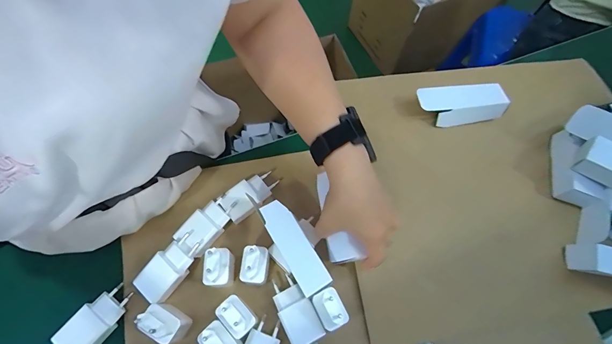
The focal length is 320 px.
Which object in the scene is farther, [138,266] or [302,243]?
[138,266]

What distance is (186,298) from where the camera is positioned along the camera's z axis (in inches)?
14.70

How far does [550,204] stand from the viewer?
445mm

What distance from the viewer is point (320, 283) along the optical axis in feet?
1.066

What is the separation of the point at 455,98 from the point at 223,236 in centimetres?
37.8

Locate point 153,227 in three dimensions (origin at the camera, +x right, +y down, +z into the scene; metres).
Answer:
(-0.197, 0.073, 0.409)

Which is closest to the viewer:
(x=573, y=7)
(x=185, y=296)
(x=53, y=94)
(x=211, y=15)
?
(x=53, y=94)

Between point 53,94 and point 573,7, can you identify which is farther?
point 573,7

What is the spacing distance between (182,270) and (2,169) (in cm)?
22.6

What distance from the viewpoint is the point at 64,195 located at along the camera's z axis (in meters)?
0.202

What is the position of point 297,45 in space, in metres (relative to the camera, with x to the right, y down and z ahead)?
(-0.008, -0.120, 0.299)

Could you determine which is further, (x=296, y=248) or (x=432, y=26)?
(x=432, y=26)

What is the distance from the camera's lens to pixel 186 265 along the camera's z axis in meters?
0.359

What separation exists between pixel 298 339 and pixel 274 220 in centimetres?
13.1

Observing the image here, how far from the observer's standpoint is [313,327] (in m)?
0.345

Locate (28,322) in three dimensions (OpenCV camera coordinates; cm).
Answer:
(-32.6, 17.7, 37.0)

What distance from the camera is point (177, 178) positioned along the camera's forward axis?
13.62 inches

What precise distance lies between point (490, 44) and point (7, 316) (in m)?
1.252

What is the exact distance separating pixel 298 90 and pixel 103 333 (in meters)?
0.334

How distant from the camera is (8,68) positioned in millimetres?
131

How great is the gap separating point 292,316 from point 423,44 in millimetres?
1244

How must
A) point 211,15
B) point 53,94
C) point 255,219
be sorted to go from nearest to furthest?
point 53,94, point 211,15, point 255,219

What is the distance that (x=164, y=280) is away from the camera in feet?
1.144
